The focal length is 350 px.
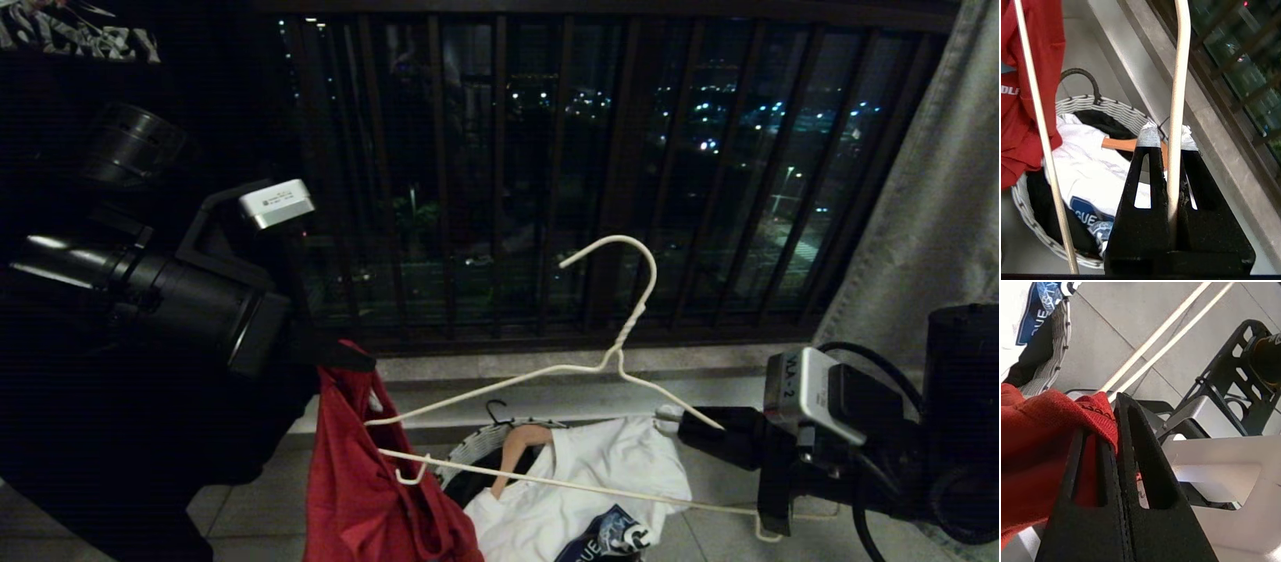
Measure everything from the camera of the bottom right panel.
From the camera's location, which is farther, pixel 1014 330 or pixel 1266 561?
pixel 1014 330

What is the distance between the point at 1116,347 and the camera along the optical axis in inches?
43.60

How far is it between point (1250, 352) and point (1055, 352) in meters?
0.356

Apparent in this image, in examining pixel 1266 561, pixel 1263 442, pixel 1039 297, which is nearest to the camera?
pixel 1266 561

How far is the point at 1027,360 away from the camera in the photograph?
1.944 ft

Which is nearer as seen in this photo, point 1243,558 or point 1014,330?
point 1243,558

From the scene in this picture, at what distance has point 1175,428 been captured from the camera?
575 millimetres

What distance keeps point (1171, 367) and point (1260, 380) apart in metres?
0.575

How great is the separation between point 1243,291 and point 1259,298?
3.60 inches

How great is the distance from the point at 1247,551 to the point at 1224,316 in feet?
4.125

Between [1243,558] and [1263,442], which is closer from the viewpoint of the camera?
[1243,558]

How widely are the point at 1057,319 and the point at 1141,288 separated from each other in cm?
66.1

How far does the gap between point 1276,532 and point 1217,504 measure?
0.889ft

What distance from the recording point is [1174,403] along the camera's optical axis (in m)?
1.209

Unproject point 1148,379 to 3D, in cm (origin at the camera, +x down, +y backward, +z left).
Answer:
(-14.1, -116.5, -1.8)

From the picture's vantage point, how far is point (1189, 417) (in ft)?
1.883

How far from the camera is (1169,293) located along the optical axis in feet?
4.161

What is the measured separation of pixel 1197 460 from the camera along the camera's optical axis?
18.26 inches

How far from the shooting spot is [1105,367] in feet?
3.524

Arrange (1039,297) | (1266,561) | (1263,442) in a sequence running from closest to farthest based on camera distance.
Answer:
(1266,561), (1263,442), (1039,297)

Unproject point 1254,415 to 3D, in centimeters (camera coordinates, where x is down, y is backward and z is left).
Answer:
(-1.2, -68.1, -20.4)

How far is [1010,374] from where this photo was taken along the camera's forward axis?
58.4 cm

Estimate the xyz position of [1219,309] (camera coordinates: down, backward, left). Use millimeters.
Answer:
(-441, -1426, -299)
